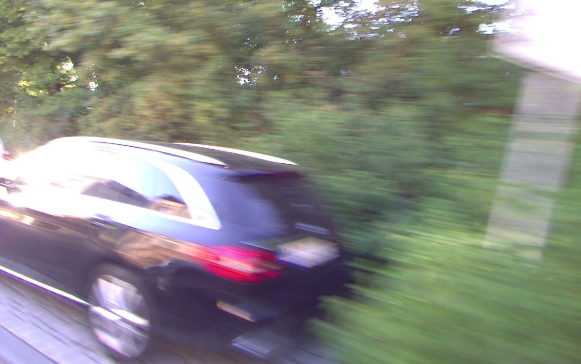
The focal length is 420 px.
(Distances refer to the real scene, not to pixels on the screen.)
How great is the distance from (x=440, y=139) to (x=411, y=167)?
1.20m

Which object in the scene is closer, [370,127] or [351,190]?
[351,190]

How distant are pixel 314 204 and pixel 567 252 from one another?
6.75 feet

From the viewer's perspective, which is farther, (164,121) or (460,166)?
(164,121)

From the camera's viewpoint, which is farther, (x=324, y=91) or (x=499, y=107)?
(x=324, y=91)

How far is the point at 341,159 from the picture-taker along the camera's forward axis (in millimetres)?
4382

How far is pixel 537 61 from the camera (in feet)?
5.89

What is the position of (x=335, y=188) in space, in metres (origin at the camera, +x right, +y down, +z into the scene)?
(0.40, 0.06, 3.71)

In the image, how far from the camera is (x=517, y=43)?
1.66 meters

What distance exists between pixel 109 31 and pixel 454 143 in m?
4.58

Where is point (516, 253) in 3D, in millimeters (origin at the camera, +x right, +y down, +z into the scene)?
(1096, 332, 1994)

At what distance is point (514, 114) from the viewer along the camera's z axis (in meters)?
4.50

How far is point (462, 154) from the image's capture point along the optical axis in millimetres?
4117

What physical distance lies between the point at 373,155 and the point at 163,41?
2896 millimetres

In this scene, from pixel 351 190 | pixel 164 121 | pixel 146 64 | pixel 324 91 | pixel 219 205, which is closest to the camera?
pixel 219 205

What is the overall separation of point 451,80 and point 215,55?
3.44 meters

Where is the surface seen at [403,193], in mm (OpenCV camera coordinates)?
(1169, 110, 4303)

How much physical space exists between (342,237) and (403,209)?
2.38 feet

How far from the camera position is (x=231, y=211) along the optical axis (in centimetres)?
262

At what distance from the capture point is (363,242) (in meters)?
3.57

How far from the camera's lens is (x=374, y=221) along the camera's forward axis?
13.1 feet

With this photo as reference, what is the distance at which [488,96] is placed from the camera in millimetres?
4382

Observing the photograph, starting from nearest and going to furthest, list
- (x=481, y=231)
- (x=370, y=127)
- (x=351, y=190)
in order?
(x=481, y=231) → (x=351, y=190) → (x=370, y=127)
